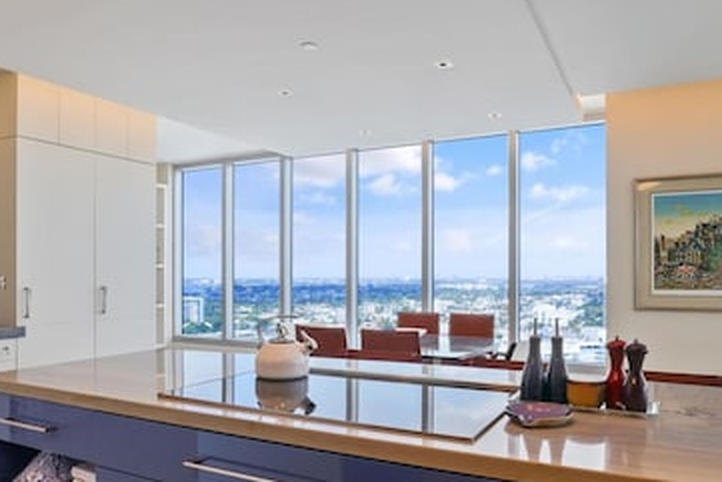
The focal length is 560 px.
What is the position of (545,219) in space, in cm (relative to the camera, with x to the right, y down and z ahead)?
(179, -20, 537)

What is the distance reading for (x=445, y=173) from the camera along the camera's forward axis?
19.4 feet

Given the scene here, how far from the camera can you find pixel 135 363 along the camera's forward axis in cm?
224

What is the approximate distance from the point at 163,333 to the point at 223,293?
3.53 ft

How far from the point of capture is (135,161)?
5.05 meters

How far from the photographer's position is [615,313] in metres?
3.95

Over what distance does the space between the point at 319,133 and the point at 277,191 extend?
202 cm

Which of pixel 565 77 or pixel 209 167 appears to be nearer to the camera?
pixel 565 77

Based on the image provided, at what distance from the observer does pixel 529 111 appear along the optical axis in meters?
4.45

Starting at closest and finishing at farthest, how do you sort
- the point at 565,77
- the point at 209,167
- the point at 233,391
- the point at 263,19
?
the point at 233,391 → the point at 263,19 → the point at 565,77 → the point at 209,167

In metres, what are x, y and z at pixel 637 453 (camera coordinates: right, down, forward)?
(0.54, 0.41, 1.04)

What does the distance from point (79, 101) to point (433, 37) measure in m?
3.02

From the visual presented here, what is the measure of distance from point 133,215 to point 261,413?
4.06 metres

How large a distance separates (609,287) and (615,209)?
566 millimetres

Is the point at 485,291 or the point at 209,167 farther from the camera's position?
the point at 209,167

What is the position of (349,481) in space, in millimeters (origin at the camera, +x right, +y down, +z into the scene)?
(-24, 524, 1188)

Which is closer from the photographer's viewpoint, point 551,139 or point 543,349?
point 543,349

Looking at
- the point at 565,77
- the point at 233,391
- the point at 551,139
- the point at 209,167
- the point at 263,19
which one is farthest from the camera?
the point at 209,167

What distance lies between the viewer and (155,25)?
2998mm

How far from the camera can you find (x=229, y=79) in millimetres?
3773

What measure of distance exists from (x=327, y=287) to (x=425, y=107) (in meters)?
2.93

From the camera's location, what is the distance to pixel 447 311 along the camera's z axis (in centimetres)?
580

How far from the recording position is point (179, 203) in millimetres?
7952
